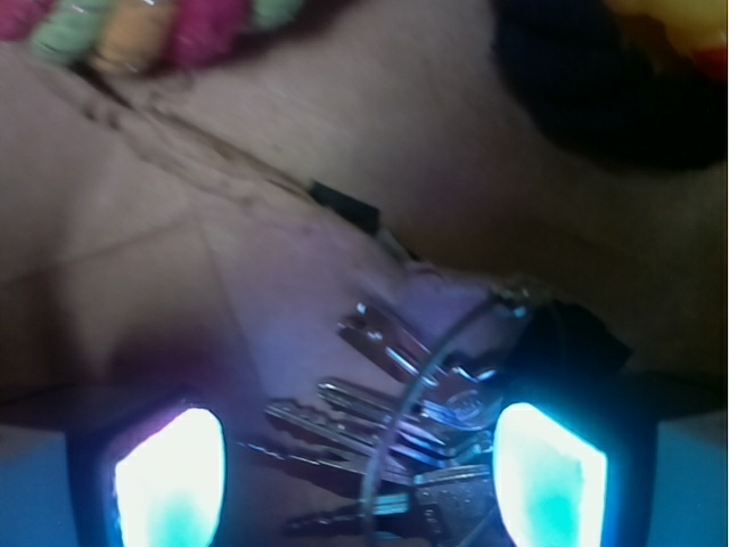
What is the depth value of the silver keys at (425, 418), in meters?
0.07 meters.

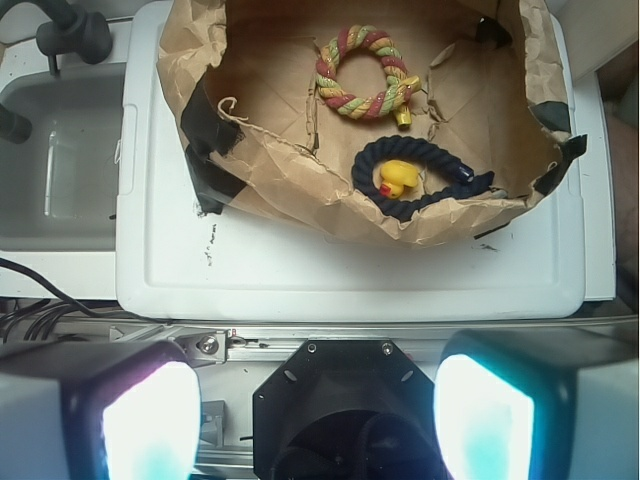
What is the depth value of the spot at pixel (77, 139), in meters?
0.30 meters.

